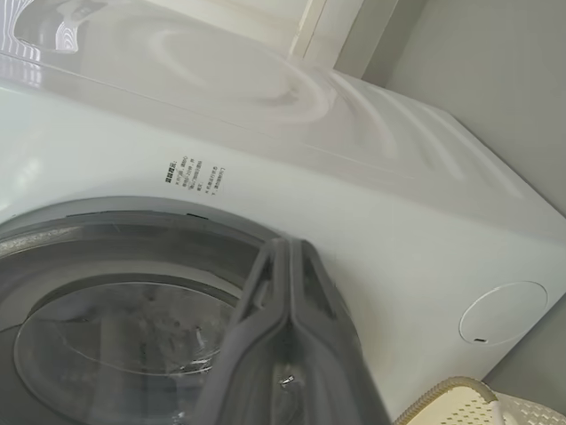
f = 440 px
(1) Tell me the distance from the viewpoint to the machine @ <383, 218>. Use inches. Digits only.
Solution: 16.8
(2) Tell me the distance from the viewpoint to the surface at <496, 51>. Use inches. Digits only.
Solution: 32.1
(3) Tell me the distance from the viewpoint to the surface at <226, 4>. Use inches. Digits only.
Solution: 46.5
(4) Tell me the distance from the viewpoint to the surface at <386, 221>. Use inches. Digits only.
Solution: 16.8
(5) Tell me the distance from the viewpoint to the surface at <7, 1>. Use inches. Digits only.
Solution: 18.6
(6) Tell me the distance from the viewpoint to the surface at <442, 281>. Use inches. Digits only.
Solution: 18.9
